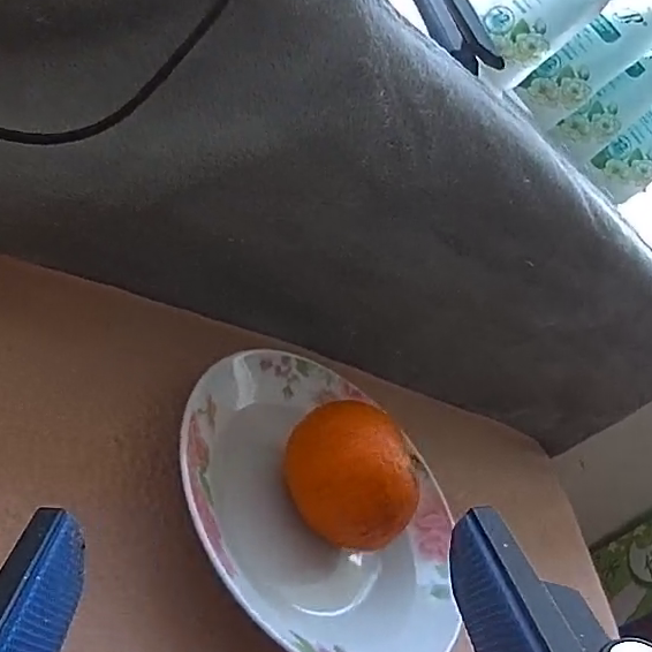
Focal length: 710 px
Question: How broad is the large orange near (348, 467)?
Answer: ~2.3 in

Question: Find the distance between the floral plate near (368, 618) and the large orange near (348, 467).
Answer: ~3.1 in

